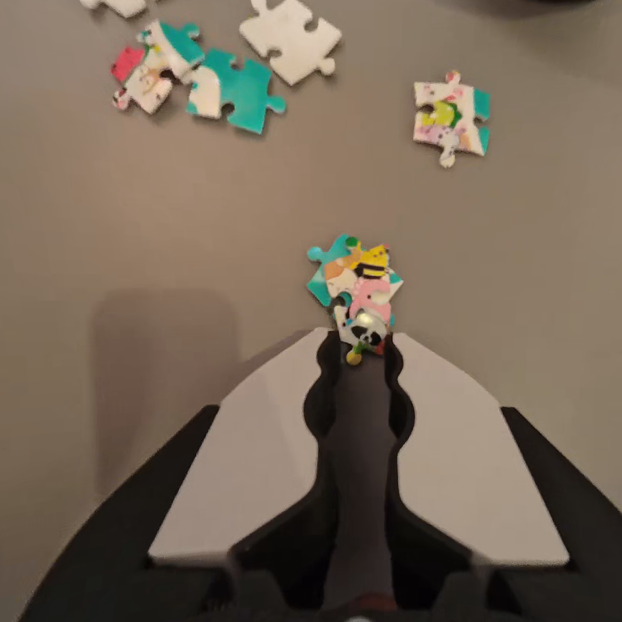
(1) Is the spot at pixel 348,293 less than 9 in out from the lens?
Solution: yes
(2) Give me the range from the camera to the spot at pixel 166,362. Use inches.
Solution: 5.8
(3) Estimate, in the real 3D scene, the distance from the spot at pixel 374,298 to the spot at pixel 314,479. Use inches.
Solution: 3.3
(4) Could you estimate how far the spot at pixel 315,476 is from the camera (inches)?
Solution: 2.8
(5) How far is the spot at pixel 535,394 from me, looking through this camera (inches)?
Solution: 5.3
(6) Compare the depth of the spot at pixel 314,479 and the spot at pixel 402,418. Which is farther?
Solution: spot at pixel 402,418
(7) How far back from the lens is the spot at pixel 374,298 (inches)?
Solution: 5.7
